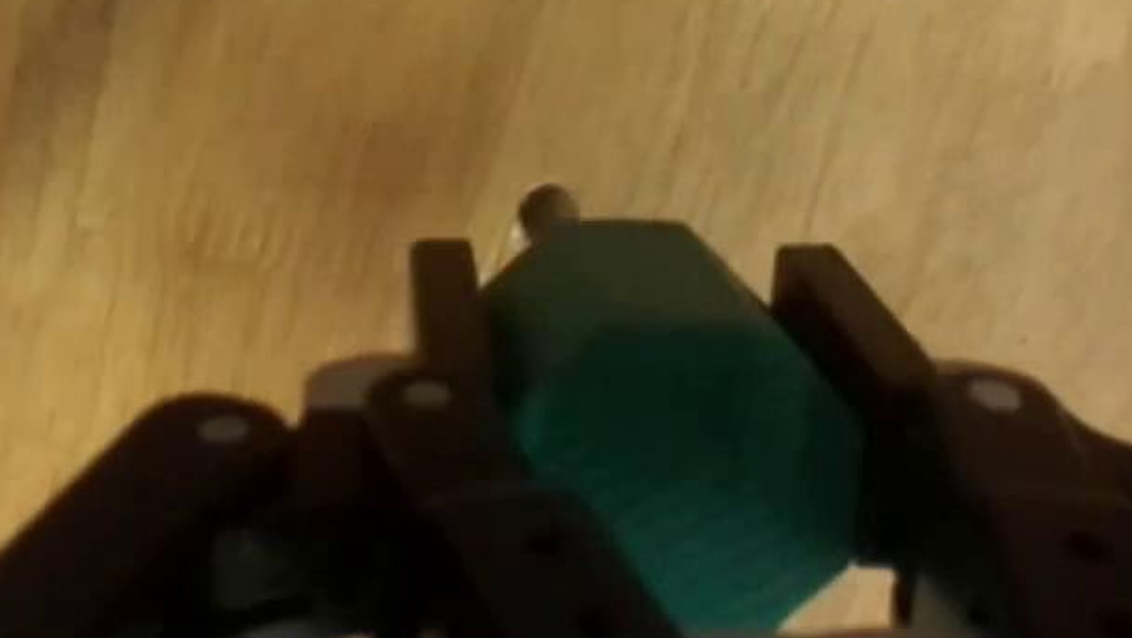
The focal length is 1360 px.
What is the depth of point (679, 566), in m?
0.134
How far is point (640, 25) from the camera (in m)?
0.205
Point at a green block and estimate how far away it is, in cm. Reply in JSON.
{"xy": [679, 428], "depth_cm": 13.3}
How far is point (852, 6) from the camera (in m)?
0.210
